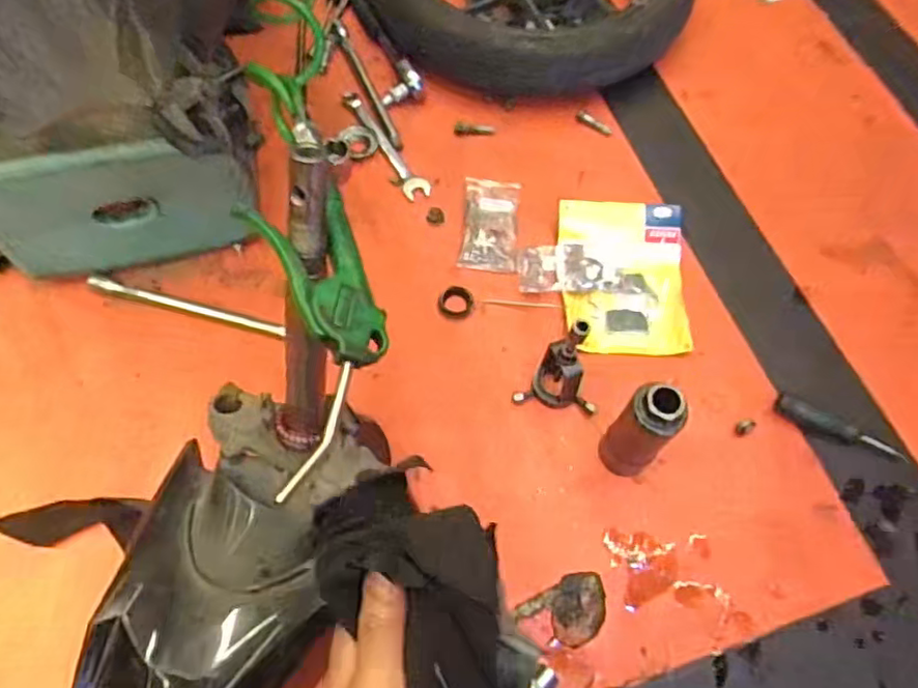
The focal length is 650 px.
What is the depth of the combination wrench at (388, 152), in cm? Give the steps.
Edge pixels: (344, 95), (428, 197)
True size across the line of sight: about 17.6 cm
Size in the image = sqrt((428 - 344)^2 + (197 - 95)^2) = 132 px
Distance = focal length * true size / size in the image = 650 * 17.6 / 132 = 86.7 cm
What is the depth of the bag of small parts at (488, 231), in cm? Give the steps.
Edge pixels: (494, 181), (486, 271)
True size across the line of sight: about 11.3 cm
Size in the image = sqrt((494 - 486)^2 + (271 - 181)^2) = 90 px
Distance = focal length * true size / size in the image = 650 * 11.3 / 90 = 81.6 cm
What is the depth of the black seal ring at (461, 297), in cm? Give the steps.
Edge pixels: (437, 303), (474, 303)
True size across the line of sight: about 4.5 cm
Size in the image = 474 - 437 = 37 px
Distance = focal length * true size / size in the image = 650 * 4.5 / 37 = 79.1 cm
